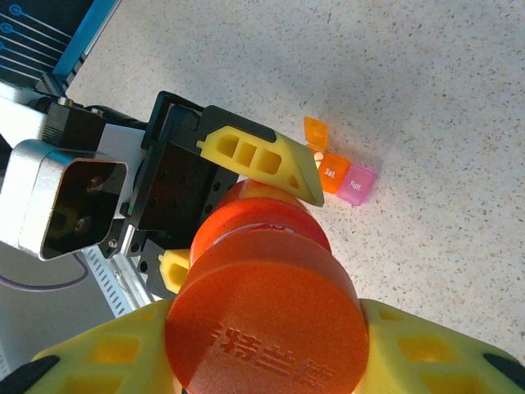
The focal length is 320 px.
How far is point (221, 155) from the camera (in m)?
0.156
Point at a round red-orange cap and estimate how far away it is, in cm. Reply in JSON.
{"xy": [265, 319], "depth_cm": 7.5}
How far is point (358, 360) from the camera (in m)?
0.075
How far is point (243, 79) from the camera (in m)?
0.429
